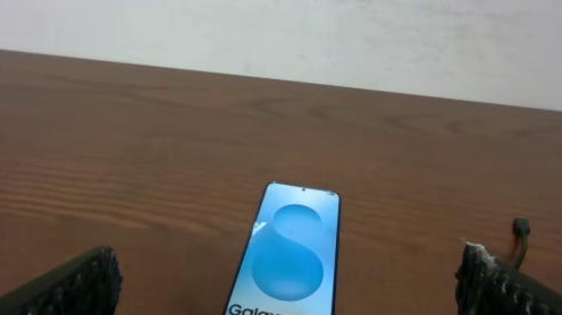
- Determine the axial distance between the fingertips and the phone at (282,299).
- 4.4 in
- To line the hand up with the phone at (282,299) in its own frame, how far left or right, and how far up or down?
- left: 0.4 in, then down: 5.6 in
